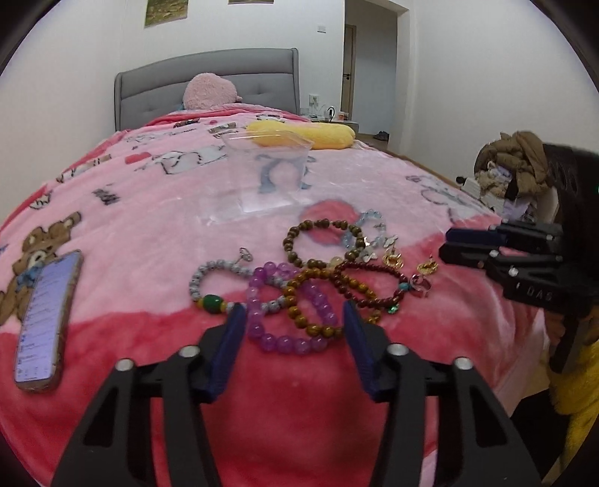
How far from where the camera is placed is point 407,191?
0.312 metres

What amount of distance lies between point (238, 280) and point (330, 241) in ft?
0.295

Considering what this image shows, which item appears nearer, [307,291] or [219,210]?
[307,291]

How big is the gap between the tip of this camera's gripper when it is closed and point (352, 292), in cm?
4.9

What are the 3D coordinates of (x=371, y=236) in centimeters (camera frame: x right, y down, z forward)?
(7.3, -1.6, 21.7)

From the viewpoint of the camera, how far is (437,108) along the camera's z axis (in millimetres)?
1691

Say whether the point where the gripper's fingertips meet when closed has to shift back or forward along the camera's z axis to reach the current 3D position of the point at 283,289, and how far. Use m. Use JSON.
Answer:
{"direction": "forward", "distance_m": 0.027}

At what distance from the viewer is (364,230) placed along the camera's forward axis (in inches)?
8.79

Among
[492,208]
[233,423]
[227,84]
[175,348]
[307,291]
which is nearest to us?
[233,423]

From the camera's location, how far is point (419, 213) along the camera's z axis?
0.257 m

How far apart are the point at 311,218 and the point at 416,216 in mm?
131

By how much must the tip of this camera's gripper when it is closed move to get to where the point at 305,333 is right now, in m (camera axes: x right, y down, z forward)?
(0.005, 0.012, -0.003)

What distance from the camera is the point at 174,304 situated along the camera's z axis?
142 millimetres

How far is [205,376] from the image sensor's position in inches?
2.53

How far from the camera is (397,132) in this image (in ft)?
7.626

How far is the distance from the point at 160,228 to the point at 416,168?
51.2 centimetres

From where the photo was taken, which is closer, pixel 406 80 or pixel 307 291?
pixel 307 291

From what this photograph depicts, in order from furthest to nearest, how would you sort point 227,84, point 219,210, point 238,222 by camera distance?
point 227,84, point 219,210, point 238,222

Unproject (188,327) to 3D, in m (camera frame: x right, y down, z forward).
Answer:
(-0.067, 0.047, 0.127)

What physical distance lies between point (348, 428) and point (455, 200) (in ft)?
1.185

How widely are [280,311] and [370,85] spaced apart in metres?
4.096

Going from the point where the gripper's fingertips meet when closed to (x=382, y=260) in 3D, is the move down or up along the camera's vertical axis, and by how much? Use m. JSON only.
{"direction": "up", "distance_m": 0.027}

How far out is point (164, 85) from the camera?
1.230 meters

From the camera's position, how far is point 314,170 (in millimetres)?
371

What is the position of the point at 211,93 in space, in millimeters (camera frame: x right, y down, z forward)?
(-614, -1143, 1281)

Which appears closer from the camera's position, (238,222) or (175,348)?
(175,348)

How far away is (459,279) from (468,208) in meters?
0.201
